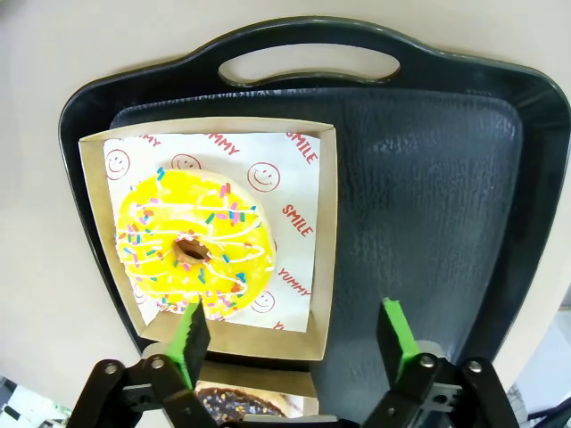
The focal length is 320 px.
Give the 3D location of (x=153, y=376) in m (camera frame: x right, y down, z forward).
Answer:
(-0.040, 0.046, 0.084)

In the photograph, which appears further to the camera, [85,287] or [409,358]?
[85,287]

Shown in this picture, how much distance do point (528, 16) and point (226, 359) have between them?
32.5 cm

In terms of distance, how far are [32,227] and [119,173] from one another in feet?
0.49

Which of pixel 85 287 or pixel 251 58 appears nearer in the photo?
pixel 251 58

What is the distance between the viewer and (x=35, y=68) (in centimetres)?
15.6

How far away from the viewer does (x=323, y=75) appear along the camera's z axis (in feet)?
0.47

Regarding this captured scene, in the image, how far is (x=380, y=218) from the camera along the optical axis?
180 millimetres

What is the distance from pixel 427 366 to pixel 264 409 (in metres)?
0.20

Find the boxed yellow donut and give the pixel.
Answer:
(192,245)

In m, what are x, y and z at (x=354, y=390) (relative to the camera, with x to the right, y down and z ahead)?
(0.062, 0.154, 0.264)

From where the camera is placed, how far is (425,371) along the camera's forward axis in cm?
8.5

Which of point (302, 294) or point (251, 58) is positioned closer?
point (251, 58)

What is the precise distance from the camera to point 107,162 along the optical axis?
15.8cm

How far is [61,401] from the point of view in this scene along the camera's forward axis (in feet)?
1.40

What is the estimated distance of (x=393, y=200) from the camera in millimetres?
175

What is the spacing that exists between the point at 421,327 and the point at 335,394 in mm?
111

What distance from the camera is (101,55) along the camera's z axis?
153 mm
